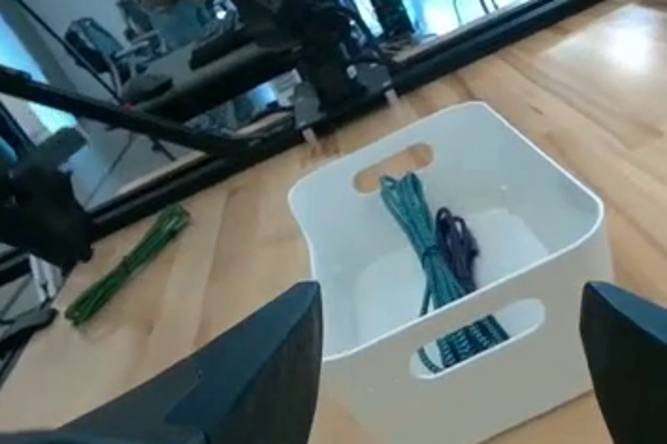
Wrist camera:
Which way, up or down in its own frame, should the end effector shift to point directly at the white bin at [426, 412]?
Down.
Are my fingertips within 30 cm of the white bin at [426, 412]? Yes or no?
Yes.
